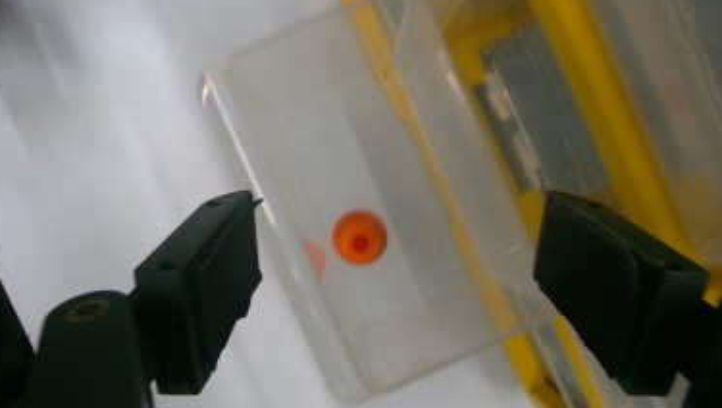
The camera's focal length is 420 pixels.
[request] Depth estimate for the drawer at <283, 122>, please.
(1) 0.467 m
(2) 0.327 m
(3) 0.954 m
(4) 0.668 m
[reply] (2)
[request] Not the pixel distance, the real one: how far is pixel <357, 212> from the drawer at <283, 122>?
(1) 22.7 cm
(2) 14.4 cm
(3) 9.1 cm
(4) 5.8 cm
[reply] (3)
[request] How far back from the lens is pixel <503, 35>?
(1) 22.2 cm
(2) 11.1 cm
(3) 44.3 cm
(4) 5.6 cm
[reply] (1)
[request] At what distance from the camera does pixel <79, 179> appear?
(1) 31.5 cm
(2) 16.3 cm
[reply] (1)
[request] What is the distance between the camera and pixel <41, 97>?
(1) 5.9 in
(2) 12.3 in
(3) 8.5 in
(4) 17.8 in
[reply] (2)
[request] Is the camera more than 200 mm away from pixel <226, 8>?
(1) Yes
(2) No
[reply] (1)
